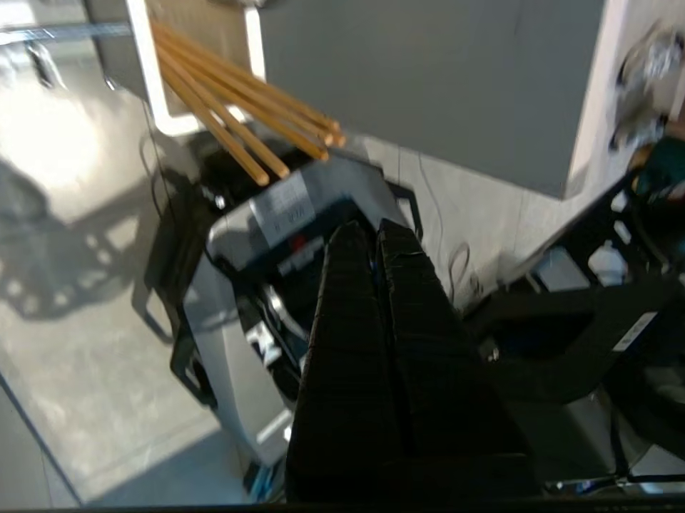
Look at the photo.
1. Is point <69, 211> out past 34 centimeters from the camera?
yes
2. Does point <245, 402> lie farther from the camera than point <640, 293>?
yes
3. Tell me the distance between point <640, 293> and point <21, 48>. [centimeters] Tell me briefly.
Point <640, 293> and point <21, 48> sit about 84.3 centimeters from each other.
4. how far away is point <132, 230> from the camera in this shot
[centimeters] Use a full sentence.
The estimated depth of point <132, 230> from the camera is 87.6 centimeters.
5. Looking at this photo, what's the depth of point <90, 205> (centimeters)? Use a full sentence.
The estimated depth of point <90, 205> from the camera is 81.2 centimeters.
6. what is distance of point <148, 407> to the camera
[centimeters] Tell me briefly.
The image puts point <148, 407> at a depth of 105.9 centimeters.
7. What's the distance from my viewpoint to point <21, 48> (centimeters)? Tell me briefly.
The image puts point <21, 48> at a depth of 67.2 centimeters.
